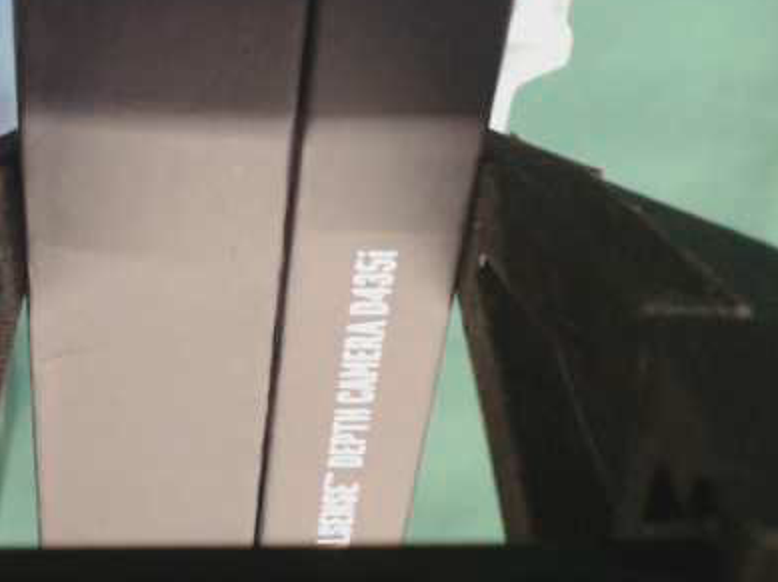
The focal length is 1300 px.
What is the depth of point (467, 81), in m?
0.127
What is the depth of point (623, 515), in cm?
10.2
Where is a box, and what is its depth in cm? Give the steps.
Location: (275, 123)
Edge pixels: (19, 84), (495, 84)
Size in pixels = 495 - 19 = 476 px
Physical size: about 4.7 cm
Distance from the camera = focal length * physical size / size in pixels = 1300 * 4.7 / 476 = 12.8 cm
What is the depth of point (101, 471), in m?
0.166
